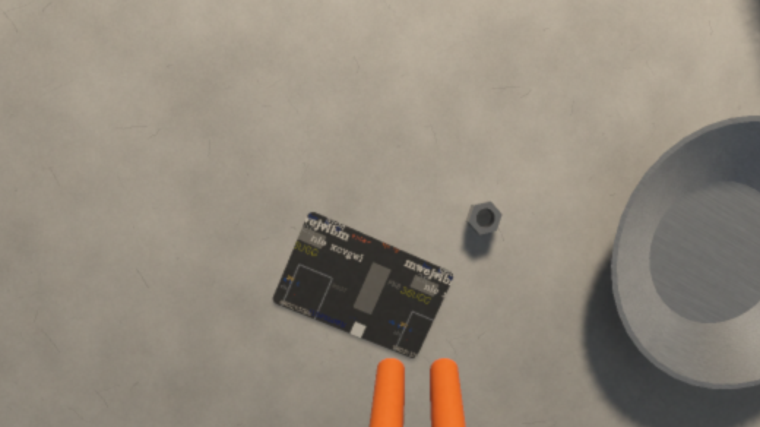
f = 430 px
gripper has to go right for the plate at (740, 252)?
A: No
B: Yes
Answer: B
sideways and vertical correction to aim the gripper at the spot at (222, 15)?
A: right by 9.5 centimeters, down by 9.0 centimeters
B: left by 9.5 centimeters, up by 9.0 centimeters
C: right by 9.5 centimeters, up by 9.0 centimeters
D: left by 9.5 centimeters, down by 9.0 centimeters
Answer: B
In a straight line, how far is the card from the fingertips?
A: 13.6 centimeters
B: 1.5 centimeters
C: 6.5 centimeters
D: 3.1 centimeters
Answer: A
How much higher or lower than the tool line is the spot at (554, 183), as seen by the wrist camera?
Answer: up by 0.8 centimeters
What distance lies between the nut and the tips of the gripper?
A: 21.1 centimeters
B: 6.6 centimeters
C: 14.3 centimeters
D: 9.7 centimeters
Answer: C
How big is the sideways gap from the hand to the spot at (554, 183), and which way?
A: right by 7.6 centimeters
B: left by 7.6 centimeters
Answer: A
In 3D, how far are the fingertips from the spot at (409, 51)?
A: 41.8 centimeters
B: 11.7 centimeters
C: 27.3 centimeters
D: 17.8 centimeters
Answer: D
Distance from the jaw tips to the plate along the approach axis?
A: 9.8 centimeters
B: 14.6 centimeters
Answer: B
